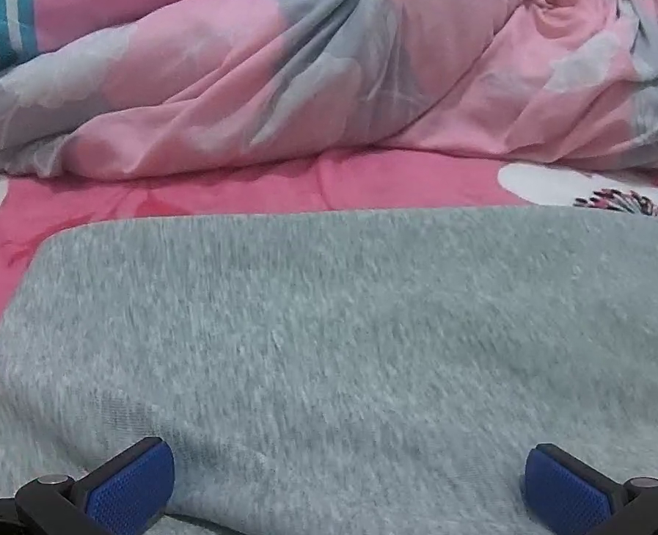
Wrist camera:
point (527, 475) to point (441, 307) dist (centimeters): 9.2
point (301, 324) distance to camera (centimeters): 21.4
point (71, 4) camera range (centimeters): 39.0
